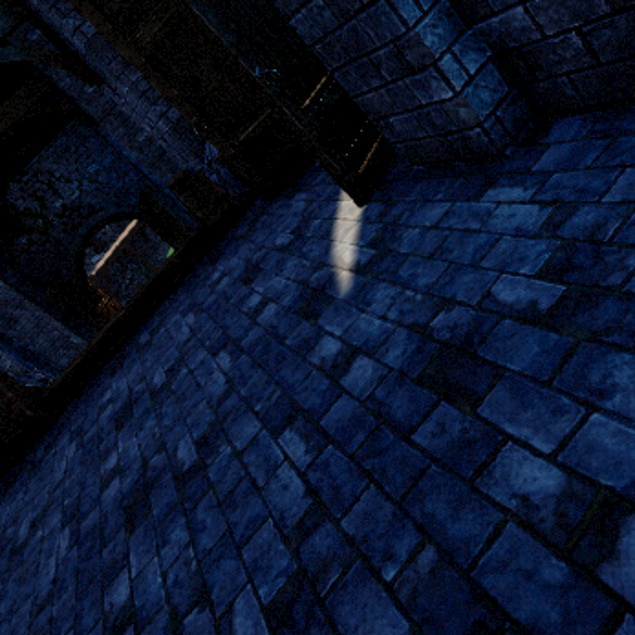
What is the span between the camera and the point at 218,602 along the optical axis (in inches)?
86.2

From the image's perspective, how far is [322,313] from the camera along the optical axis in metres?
3.27

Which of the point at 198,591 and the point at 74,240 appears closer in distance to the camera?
the point at 198,591

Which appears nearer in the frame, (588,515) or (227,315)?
(588,515)

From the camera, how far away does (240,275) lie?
16.6 feet

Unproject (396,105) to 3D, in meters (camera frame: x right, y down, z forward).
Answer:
(0.44, -1.18, 3.23)

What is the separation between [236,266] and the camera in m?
5.37

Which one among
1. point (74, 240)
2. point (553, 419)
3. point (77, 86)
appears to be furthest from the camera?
point (74, 240)

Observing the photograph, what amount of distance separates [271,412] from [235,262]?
2830 millimetres

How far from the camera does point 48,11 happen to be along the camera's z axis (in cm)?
797

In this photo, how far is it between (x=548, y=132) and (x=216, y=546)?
2426 millimetres

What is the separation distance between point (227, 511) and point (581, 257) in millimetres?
1781

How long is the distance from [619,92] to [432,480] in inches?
71.5

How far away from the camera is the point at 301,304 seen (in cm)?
360

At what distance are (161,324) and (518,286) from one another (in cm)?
444

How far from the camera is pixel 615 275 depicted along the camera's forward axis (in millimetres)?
1819

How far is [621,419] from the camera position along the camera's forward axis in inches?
57.7

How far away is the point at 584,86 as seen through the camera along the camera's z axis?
251 centimetres

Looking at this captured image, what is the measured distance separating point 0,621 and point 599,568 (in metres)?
3.71

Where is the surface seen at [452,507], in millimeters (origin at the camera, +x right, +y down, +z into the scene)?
(395, 551, 1677)

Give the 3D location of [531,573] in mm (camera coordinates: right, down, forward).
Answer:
(512, 610, 1370)

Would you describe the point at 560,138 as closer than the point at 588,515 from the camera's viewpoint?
No

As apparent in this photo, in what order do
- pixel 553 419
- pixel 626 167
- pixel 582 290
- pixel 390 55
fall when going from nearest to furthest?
1. pixel 553 419
2. pixel 582 290
3. pixel 626 167
4. pixel 390 55
